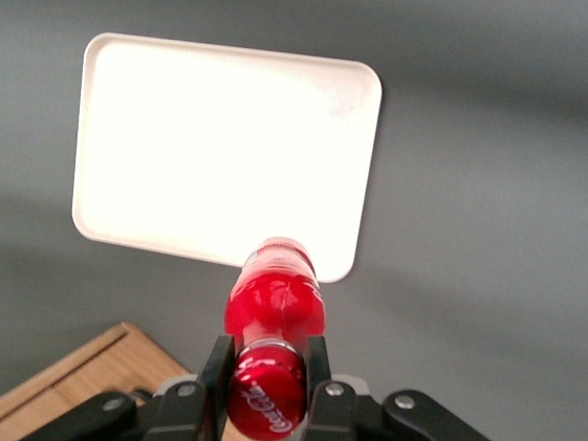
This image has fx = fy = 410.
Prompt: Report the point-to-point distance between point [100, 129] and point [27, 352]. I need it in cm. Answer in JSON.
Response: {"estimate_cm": 33.6}

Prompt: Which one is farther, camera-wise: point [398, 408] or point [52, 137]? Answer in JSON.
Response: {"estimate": "point [52, 137]"}

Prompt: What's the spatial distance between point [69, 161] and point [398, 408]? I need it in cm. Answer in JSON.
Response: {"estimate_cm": 55.1}

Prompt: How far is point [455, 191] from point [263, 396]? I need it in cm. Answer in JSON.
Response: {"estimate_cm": 41.5}

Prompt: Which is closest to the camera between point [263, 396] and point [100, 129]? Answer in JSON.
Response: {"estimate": "point [263, 396]"}

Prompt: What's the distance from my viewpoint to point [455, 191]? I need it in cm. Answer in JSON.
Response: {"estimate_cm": 48.1}

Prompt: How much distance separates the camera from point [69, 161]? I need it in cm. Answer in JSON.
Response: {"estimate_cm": 52.9}

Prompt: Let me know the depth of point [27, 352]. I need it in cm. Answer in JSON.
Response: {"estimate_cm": 56.6}

